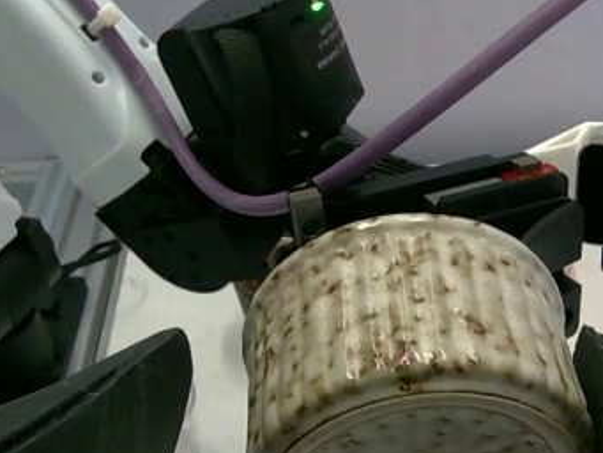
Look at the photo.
Give the 3D distance separating pixel (x=517, y=276) and pixel (x=283, y=294). Answer in metres. Use a full sentence. In the real scene, pixel (x=517, y=276) and pixel (x=283, y=294) are separated by 0.045 meters, point to point.
From this vantage point, how far off is pixel (x=358, y=418), in metres? Tell me briefly. The picture puts pixel (x=358, y=418) at a depth of 0.110 meters.
Looking at this photo, what's the depth of pixel (x=483, y=381), in metres? Tell me briefly. The z-distance from the camera to pixel (x=483, y=381) is 0.107 meters.
Tell me how far into the scene pixel (x=283, y=294) sits, measured from the camera. Answer in metres. Use a full sentence. From the viewpoint of this photo, pixel (x=283, y=294) is 0.136 meters away.
Can you tell if pixel (x=179, y=130) is closer to the camera than pixel (x=119, y=383)? No
From the camera, how far is pixel (x=389, y=257), in metres? Tell me briefly. The z-distance from the camera to pixel (x=389, y=257) is 0.127 meters.
